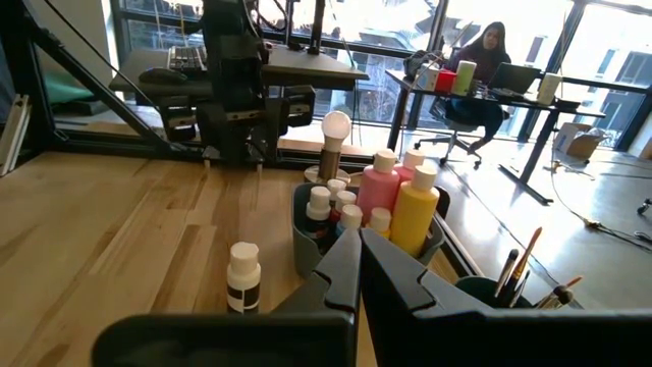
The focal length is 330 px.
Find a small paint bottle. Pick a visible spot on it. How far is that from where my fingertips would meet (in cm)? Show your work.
Where the fingertips would meet: pixel (365, 239), depth ~ 10.9 cm
Small paint bottle: pixel (242, 269), depth ~ 32.1 cm
Ahead = object depth - fingertip depth = 32.1 - 10.9 = 21.2 cm
Right of the fingertips ~ -9.8 cm
Down from the fingertips ~ 6.5 cm
Total distance = sqrt(ahead**2 + right**2 + down**2) = sqrt(21.2**2 + (-9.8)**2 + 6.5**2) = 24.2 cm
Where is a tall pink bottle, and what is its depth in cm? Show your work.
Position in the image: (379, 185)
Opposite edges: (361, 182), (396, 190)
Size in pixels = sqrt((396 - 361)**2 + (190 - 182)**2) = 36 px
Physical size ~ 4.7 cm
Distance = focal length * physical size / size in pixels = 330 * 4.7 / 36 = 43.1 cm
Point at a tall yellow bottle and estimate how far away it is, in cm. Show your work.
Position in the image: (418, 199)
Opposite edges: (396, 203), (433, 215)
Size in pixels = sqrt((433 - 396)**2 + (215 - 203)**2) = 39 px
Physical size ~ 4.8 cm
Distance = focal length * physical size / size in pixels = 330 * 4.8 / 39 = 40.6 cm
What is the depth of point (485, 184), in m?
3.00
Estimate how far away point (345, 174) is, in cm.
71.0
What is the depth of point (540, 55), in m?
3.62
